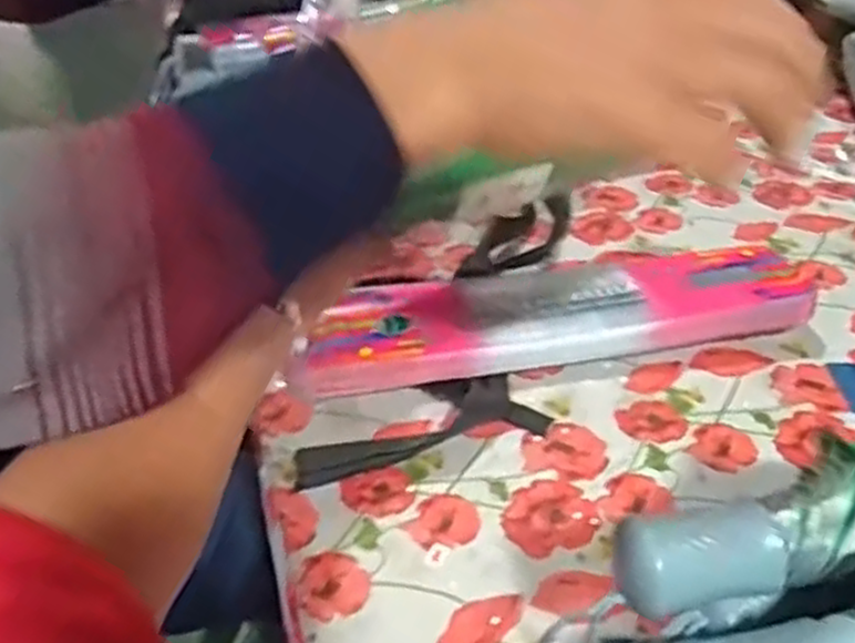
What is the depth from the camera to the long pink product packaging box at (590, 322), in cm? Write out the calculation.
Edges: (305, 357), (815, 283)
Physical size across the view: about 36.3 cm
Size in pixels = sqrt((815 - 305)^2 + (357 - 283)^2) = 515 px
Focal length: about 820 px
Distance from the camera = focal length * physical size / size in pixels = 820 * 36.3 / 515 = 57.8 cm
